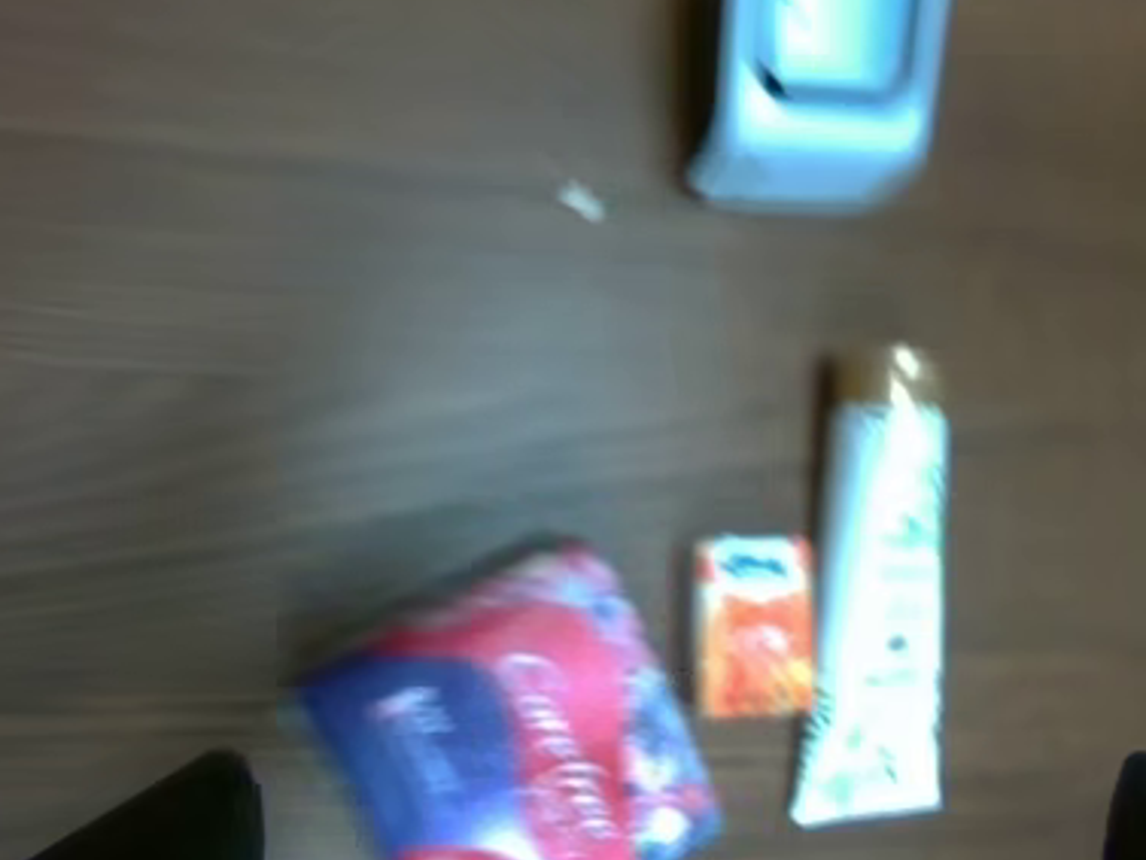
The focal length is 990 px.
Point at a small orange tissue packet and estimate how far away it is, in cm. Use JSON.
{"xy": [749, 566], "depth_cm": 41.9}
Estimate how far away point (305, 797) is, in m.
0.39
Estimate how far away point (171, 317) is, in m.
0.38
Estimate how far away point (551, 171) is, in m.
0.42
